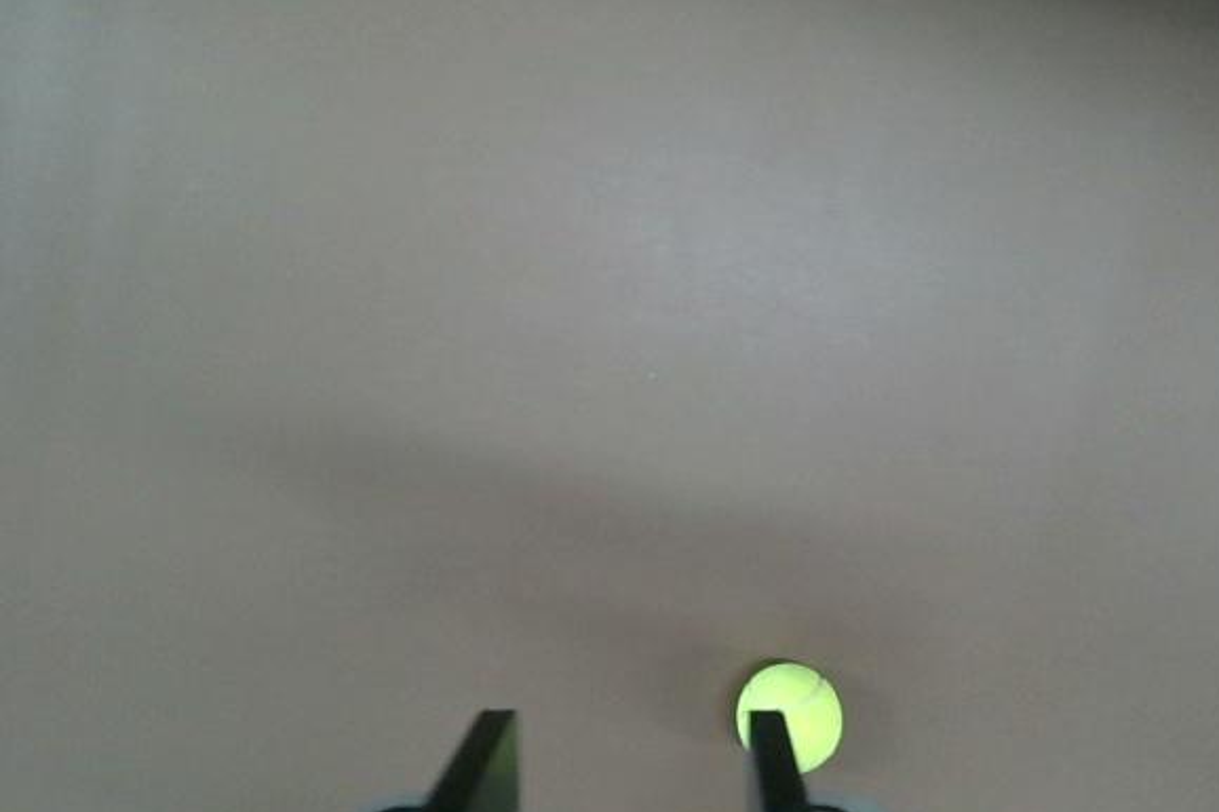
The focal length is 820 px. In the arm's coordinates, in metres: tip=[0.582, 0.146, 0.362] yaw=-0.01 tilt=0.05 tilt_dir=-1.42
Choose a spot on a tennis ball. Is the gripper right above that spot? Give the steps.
Tennis ball: pixel (789, 688)
Where the gripper would land: (661, 464)
Offset right in the image ≈ 0.078 m
Offset up in the image ≈ -0.142 m
Image right, in the arm's axes = (cos(yaw), sin(yaw)) = (cos(-0.01), sin(-0.01)) = (1.000, -0.010)
Image up, in the arm's axes = (-sin(yaw), cos(yaw)) = (0.010, 1.000)
Move = offset right * image right + offset up * image up = 0.078 * (1.000, -0.010) + (-0.142) * (0.010, 1.000) = (0.077, -0.143) m
New position = tip + move = (0.582, 0.146) + (0.077, -0.143) = (0.659, 0.003) m
Distance to move = sqrt(0.077^2 + (-0.143)^2) = 0.162 m
Lined up (within 0.02 m)? 0.162 >= 0.02, so no
